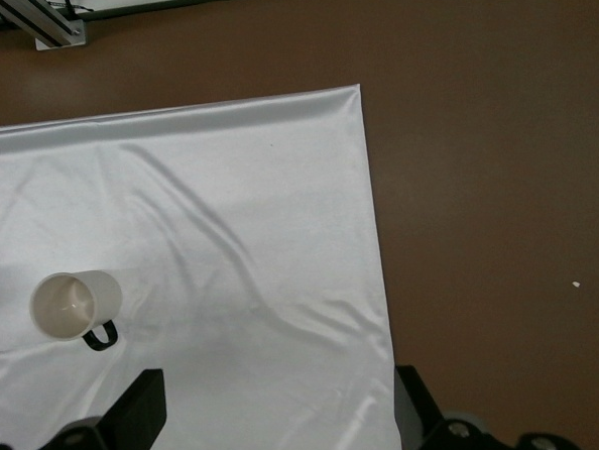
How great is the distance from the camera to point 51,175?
2.083 ft

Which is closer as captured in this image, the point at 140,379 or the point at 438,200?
the point at 140,379

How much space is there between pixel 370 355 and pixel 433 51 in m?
0.493

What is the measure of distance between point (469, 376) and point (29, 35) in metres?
0.898

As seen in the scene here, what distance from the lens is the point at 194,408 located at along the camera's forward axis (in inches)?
24.46

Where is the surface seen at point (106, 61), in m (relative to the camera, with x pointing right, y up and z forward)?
(-0.314, 0.267, 0.639)

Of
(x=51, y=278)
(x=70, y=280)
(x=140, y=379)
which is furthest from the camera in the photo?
(x=70, y=280)

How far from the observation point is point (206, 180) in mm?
627

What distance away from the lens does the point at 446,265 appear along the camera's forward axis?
24.04 inches

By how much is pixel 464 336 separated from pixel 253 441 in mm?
375

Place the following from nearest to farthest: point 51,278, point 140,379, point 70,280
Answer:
point 140,379 < point 51,278 < point 70,280

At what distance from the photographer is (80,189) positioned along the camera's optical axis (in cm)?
63.3

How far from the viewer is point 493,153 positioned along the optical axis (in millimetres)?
611

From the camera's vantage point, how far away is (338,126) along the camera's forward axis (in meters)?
0.621

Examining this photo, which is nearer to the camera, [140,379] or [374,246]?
[140,379]

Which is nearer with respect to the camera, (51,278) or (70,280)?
(51,278)

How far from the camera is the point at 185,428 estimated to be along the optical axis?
62.1cm

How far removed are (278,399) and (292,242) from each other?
0.821 feet

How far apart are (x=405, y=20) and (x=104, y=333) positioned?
688 millimetres

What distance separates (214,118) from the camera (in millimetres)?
627

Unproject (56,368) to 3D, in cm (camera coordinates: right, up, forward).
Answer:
(-39.1, -23.2, 62.8)

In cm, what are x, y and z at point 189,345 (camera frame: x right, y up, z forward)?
(-17.6, -19.3, 62.3)

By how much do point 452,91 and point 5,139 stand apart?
72.3 centimetres
